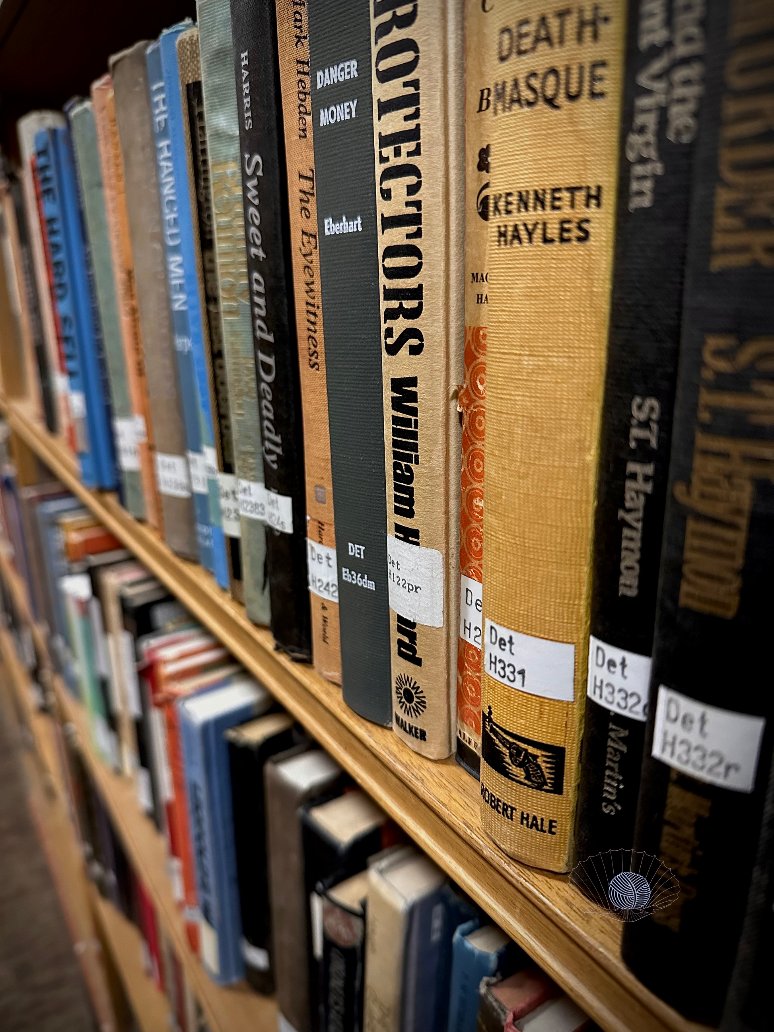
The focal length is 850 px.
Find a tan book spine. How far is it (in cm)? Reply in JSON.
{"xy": [125, 286], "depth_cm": 38.3}
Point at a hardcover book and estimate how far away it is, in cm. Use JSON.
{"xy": [211, 293], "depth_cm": 30.6}
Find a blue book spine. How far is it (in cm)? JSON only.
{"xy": [192, 287], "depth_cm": 32.2}
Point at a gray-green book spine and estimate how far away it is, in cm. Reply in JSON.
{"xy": [106, 298], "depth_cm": 41.2}
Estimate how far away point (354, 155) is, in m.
0.23
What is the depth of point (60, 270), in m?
0.47
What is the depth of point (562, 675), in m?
0.21
